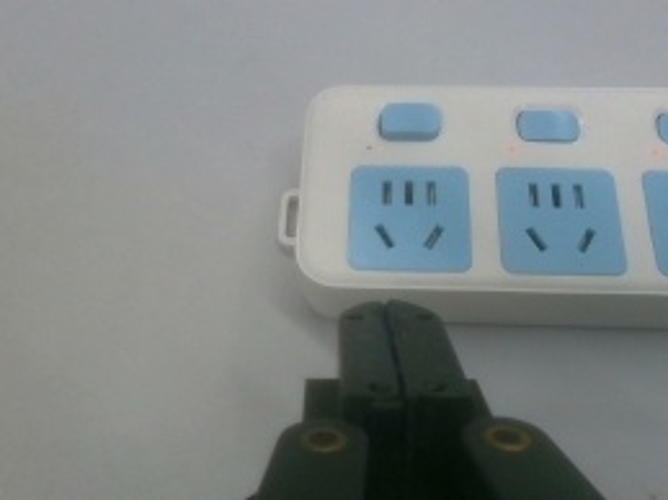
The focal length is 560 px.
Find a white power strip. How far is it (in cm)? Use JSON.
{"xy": [658, 210], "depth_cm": 15.7}
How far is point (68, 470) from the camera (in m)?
0.17
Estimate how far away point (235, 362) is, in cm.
17.8
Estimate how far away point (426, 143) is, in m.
0.17
